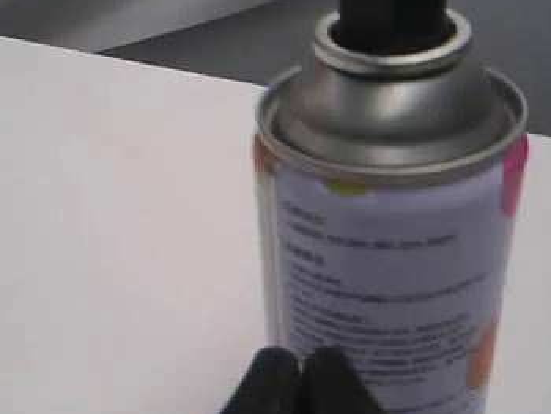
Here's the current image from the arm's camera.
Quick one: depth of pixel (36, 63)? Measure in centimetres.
50.2 cm
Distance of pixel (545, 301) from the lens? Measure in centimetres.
30.0 cm
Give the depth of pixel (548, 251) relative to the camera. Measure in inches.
12.8 in
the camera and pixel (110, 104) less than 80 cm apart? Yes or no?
yes
